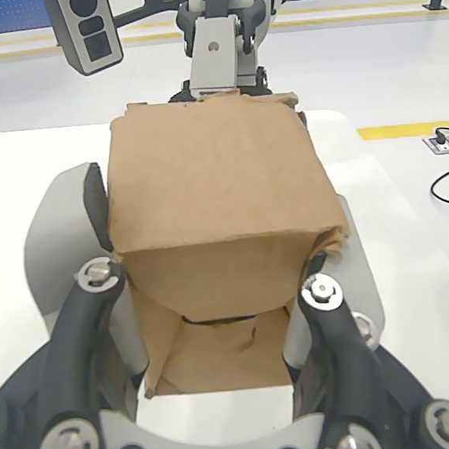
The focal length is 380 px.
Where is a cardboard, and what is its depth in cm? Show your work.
Location: (222, 195)
Edges: (118, 255), (346, 228)
Apparent span = sqrt((346 - 118)^2 + (255 - 228)^2) = 230 px
Physical span ≈ 6.4 cm
Depth = focal length * physical span / apparent span = 380 * 6.4 / 230 = 10.6 cm
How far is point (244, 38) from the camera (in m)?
0.204
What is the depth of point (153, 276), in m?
0.111
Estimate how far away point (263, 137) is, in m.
0.128
